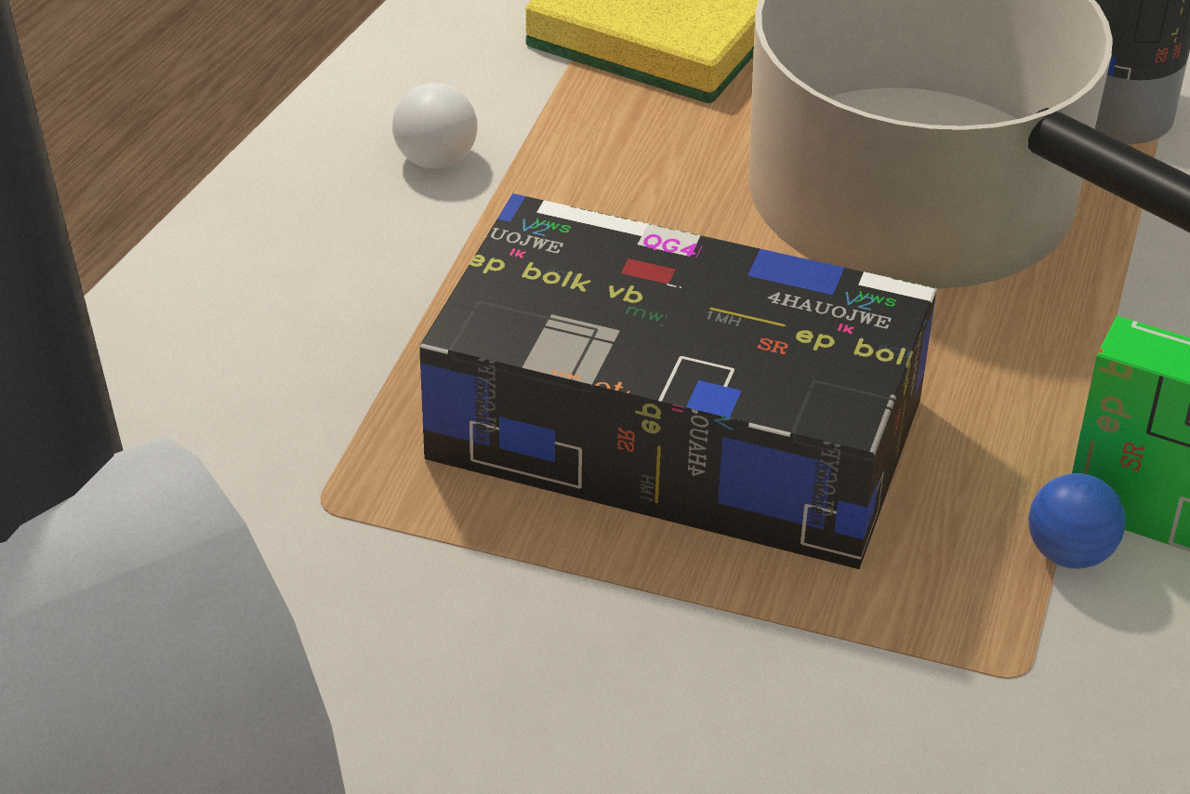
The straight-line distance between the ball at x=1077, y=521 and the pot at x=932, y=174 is 8 inches.
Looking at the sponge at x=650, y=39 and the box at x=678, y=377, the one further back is the sponge.
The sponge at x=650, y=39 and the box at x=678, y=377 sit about 12 inches from each other.
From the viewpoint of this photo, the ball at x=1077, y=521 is 38 inches away.
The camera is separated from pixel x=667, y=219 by 46 inches.
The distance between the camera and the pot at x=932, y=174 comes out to 43 inches.
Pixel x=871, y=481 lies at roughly 38 inches from the camera.
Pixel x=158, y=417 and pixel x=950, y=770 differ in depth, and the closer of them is pixel x=950, y=770.
